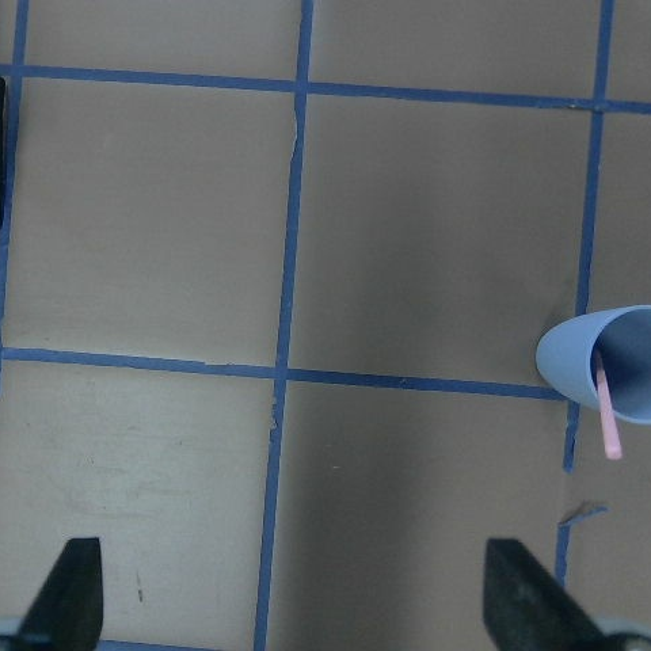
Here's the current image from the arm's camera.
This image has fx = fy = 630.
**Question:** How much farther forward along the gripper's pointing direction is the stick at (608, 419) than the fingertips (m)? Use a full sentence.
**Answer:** Along where the gripper points, the separation between its tips and the stick at (608, 419) is 0.252m.

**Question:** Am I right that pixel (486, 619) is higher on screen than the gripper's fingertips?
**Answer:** No.

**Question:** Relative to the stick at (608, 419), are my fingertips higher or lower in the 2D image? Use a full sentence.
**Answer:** The fingertips are lower in the 2D image.

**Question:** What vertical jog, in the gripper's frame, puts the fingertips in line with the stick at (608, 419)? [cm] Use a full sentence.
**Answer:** The gripper's vertical error to the stick at (608, 419), expressed in its own frame, is 3.1cm down.

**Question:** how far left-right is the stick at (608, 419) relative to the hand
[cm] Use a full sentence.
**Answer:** In the left-right direction, the stick at (608, 419) is displaced from the claw by 22.8cm right.

